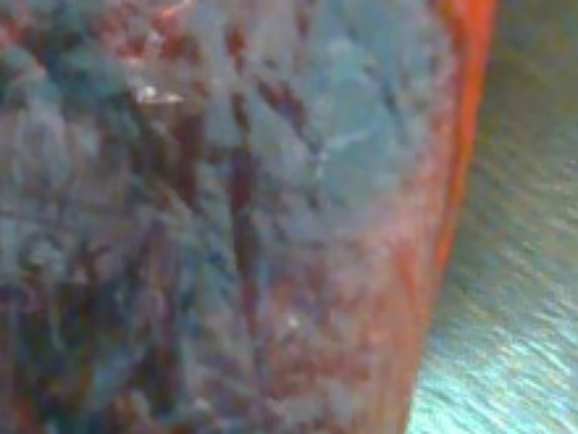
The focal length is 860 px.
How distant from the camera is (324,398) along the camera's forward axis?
7.1 cm

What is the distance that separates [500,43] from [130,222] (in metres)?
0.047

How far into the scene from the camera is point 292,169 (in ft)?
0.230

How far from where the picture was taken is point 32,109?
6.3cm

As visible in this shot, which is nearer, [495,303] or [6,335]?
[6,335]

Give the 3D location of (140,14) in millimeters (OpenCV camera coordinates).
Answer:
(-12, -16, 66)

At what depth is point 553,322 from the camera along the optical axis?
0.104m

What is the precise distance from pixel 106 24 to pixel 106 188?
0.51 inches

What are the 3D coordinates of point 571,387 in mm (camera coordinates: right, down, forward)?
(30, 19, 107)

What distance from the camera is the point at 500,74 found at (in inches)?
3.74

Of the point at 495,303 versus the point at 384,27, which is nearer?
the point at 384,27

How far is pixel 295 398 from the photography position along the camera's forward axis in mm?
70

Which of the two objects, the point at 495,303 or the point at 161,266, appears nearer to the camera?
the point at 161,266

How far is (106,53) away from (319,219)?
0.021 m

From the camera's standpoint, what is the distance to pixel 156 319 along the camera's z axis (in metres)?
0.065

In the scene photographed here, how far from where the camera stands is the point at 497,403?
0.350ft

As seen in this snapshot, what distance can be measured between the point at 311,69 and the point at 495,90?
0.031 m

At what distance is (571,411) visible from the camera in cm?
10.8

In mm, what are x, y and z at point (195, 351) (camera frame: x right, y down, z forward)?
(-7, 10, 66)
